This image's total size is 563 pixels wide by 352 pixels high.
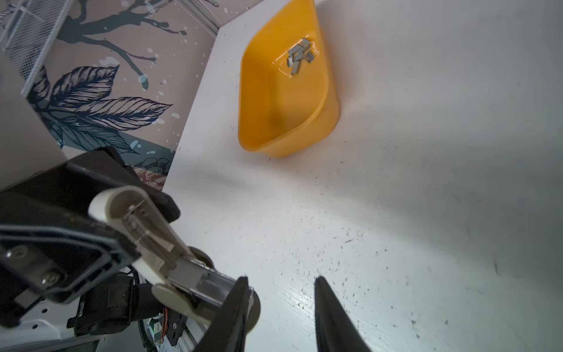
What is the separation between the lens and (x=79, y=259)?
115 mm

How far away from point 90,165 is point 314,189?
236mm

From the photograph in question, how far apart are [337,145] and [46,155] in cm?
28.3

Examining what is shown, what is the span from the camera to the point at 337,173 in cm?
27.0

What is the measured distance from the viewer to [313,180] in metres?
0.291

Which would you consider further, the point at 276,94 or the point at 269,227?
the point at 276,94

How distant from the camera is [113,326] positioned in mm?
335

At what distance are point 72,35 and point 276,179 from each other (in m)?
0.645

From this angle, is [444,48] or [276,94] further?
[276,94]

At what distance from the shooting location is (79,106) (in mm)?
530

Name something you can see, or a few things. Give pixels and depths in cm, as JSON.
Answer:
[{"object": "staples", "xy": [300, 56], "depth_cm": 37.3}, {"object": "yellow tray", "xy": [330, 112], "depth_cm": 25.9}]

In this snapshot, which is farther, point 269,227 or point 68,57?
point 68,57

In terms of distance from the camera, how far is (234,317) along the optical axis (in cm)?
6.9

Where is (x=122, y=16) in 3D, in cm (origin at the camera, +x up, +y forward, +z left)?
(41.8, 56.5, 45.4)

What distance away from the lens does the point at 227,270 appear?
0.353 metres

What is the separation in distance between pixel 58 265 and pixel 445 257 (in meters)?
0.288

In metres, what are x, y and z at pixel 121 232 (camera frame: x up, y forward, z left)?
(-0.026, 0.094, 0.076)

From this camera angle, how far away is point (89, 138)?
0.552 meters
